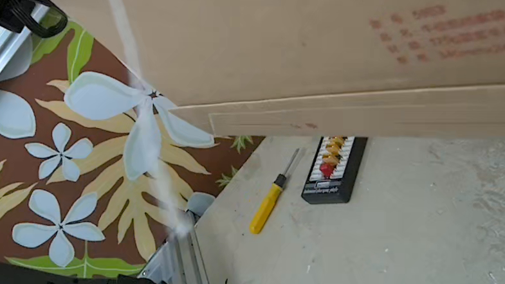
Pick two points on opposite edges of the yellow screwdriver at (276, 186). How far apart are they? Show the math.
Physical size ≈ 13.7 cm
Edges: (252, 233), (297, 147)
Size in the image = √((297 - 252)² + (233 - 147)²) = 97 px
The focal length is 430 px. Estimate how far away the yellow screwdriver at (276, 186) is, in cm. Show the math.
Depth = focal length · physical size / size in the image = 430 · 13.7 / 97 = 60.7 cm
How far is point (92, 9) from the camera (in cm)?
20.7
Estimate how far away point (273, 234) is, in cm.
59.1
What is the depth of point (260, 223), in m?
0.616
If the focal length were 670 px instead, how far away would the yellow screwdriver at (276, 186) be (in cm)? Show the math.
Depth = focal length · physical size / size in the image = 670 · 13.7 / 97 = 94.6 cm
